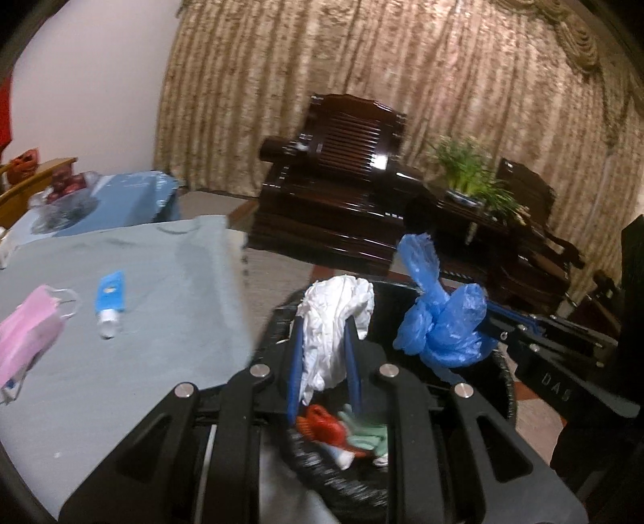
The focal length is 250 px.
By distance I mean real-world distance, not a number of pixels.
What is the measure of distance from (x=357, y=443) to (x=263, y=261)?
110.0cm

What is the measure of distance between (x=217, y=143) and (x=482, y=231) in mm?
2385

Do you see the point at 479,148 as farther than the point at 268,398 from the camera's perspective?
Yes

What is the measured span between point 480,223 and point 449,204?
268mm

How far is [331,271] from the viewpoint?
1359 mm

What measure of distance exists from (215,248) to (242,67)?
2090mm

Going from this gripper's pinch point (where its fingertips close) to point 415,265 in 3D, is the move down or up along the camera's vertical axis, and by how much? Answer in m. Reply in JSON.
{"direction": "up", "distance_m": 0.035}

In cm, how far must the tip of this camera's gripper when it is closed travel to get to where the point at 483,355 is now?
11.2

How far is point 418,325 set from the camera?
0.144m

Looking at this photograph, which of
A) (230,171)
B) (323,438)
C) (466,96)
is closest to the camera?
(323,438)

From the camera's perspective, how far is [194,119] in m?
1.750

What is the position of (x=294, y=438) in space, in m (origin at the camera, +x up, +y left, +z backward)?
(-0.138, 0.024, -0.162)

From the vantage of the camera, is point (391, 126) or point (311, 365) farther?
point (391, 126)

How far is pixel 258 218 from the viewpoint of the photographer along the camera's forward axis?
4.296 ft

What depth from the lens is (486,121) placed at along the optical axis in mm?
1451

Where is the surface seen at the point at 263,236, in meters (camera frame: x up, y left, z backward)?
(0.162, 0.342, -1.374)

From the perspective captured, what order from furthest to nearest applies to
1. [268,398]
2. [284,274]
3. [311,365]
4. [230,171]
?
[230,171], [284,274], [311,365], [268,398]

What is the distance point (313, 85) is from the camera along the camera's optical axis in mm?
1556

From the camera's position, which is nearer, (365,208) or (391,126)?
(365,208)

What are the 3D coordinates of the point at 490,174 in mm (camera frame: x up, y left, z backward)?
(774, -1427, -1673)

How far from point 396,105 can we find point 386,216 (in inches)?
42.67

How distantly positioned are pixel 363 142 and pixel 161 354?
1.746 meters

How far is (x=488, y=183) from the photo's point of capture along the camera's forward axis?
138.5 centimetres

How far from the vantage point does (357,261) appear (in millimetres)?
1387

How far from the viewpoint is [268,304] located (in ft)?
3.484

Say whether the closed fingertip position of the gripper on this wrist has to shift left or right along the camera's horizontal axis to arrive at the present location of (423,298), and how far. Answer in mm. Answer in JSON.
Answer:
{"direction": "right", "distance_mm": 68}

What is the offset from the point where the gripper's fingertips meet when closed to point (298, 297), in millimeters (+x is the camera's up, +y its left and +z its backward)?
(-6, 33, -180)
